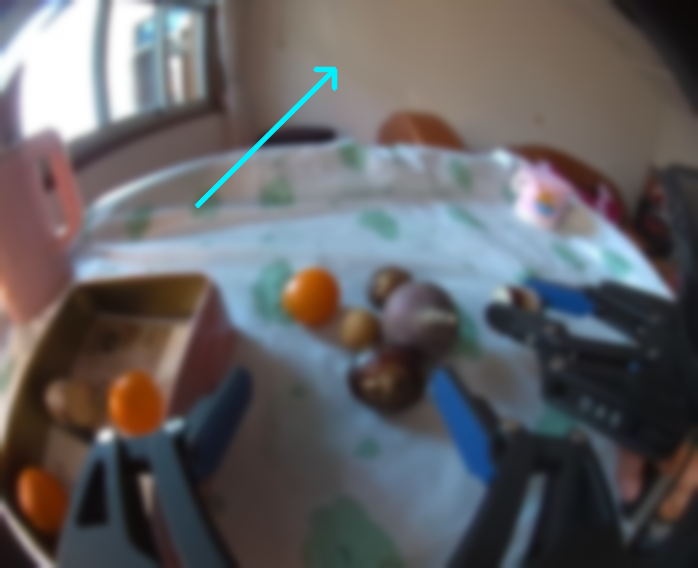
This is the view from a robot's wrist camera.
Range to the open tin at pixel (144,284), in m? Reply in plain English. 0.147 meters, roughly.
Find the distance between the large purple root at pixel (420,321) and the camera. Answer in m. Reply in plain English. Looks like 0.131 meters.
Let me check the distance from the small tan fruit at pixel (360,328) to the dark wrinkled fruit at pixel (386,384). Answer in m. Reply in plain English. They're about 0.040 meters apart.
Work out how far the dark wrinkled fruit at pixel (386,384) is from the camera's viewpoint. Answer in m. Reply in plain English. It's 0.120 meters away.
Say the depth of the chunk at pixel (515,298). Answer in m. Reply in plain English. Depth: 0.136 meters.
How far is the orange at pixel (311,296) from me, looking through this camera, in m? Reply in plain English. Roughly 0.166 meters.
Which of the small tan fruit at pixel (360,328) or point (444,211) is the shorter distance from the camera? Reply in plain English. It's the small tan fruit at pixel (360,328).
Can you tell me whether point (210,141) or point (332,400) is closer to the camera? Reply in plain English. I'd say point (332,400).
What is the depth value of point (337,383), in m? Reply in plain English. Depth: 0.147 meters.
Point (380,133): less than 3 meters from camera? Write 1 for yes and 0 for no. 1
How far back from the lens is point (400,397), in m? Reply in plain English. 0.121 meters.
